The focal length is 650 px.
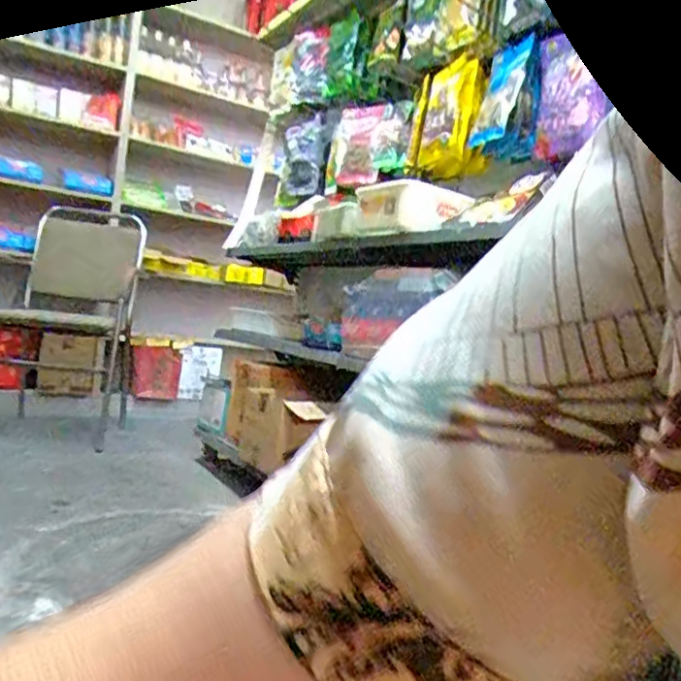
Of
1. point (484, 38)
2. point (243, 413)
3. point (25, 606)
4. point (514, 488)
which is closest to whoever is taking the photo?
point (514, 488)

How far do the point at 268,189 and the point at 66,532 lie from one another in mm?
1482

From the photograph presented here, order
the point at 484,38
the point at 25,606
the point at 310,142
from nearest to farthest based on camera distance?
the point at 25,606
the point at 484,38
the point at 310,142

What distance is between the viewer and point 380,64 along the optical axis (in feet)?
6.13

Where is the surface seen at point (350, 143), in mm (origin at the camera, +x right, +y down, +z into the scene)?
(31, -596, 1962)

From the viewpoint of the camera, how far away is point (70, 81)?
7.580 feet

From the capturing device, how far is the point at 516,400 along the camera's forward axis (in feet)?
0.44

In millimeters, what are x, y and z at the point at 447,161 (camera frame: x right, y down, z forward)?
(260, -434, 1576)

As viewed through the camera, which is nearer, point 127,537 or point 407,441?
point 407,441

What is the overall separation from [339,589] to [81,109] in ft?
8.97

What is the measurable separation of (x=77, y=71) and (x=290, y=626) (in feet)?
8.59

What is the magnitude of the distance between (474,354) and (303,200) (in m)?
2.20

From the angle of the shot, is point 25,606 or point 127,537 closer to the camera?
point 25,606

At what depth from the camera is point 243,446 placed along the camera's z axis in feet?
6.08

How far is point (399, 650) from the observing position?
0.13 metres

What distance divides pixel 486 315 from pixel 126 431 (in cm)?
282.4

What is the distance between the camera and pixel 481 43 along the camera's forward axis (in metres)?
1.51

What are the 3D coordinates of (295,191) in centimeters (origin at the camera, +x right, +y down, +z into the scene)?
(-16.0, -52.7, 229.8)

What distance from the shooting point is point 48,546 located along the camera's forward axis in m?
1.53

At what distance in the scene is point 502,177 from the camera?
1455 mm

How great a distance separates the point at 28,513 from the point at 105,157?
1573mm

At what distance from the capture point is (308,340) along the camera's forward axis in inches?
70.38
